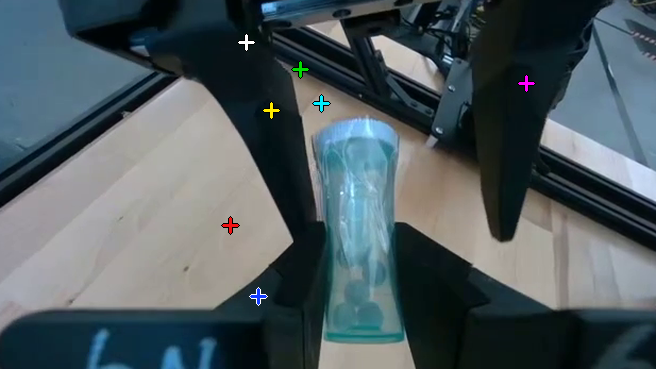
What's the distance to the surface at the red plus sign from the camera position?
306 mm

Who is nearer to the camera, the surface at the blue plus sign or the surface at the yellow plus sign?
The surface at the blue plus sign

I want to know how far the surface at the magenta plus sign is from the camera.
95 mm

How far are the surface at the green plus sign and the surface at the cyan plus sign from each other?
69 mm

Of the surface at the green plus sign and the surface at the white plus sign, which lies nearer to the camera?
The surface at the white plus sign

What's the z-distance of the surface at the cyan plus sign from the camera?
442 mm

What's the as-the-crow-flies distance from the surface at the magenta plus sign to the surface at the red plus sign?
262 mm

